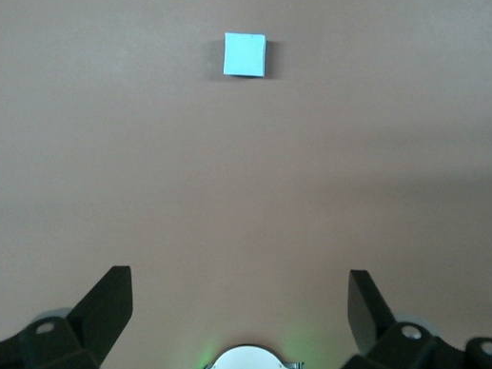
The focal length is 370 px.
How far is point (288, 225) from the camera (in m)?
0.65
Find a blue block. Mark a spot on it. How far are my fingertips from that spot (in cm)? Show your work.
Where the fingertips would meet: at (240, 290), depth ≈ 16.4 cm
Blue block: at (245, 48), depth ≈ 54.4 cm
Ahead = object depth - fingertip depth = 54.4 - 16.4 = 38.0 cm
Right of the fingertips ≈ -1.7 cm
Down from the fingertips ≈ -21.5 cm
Straight-line distance = sqrt(ahead^2 + right^2 + down^2) = sqrt(38.0^2 + (-1.7)^2 + (-21.5)^2) = 43.7 cm
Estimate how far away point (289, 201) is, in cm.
64.4
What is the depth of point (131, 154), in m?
0.64
